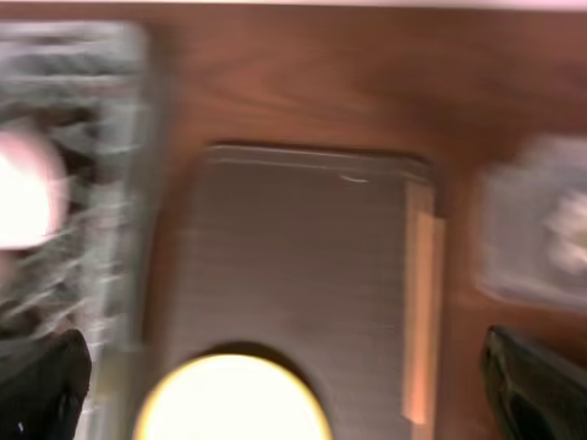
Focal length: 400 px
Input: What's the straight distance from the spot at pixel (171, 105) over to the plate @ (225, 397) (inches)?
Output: 13.3in or so.
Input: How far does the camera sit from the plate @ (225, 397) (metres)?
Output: 0.405m or so.
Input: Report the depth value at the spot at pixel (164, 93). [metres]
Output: It's about 0.452m away.
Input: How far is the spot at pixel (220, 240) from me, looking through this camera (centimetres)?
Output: It's 43.9cm away.
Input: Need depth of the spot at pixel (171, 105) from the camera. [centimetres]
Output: It's about 47.2cm away.
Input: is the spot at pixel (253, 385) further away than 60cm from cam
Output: nope
